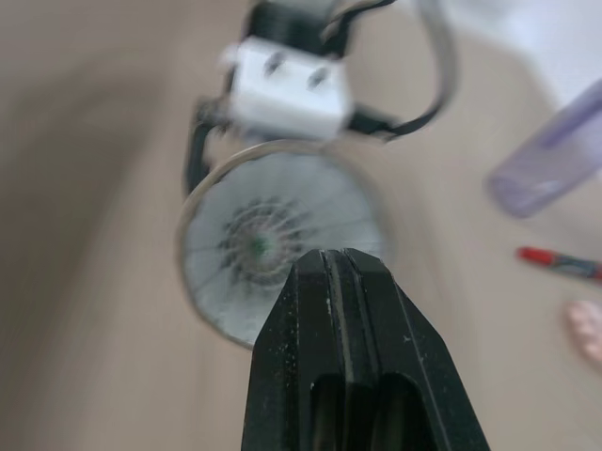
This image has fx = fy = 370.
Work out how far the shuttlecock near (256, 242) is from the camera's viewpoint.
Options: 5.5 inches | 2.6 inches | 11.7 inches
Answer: 5.5 inches
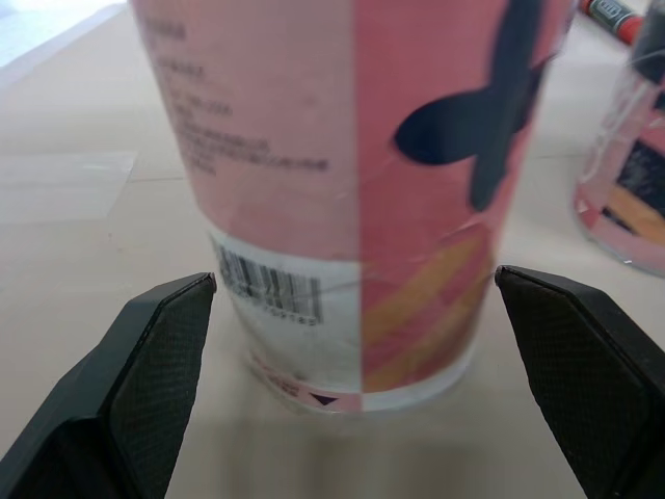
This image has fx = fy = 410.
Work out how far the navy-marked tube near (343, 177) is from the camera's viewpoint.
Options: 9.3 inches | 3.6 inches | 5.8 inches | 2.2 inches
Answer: 2.2 inches
